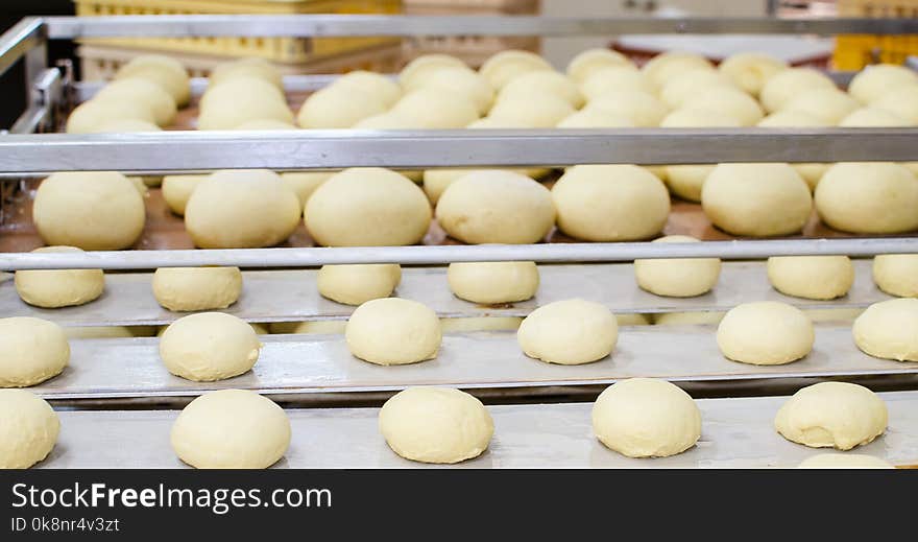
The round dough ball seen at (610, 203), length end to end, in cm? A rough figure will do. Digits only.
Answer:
9
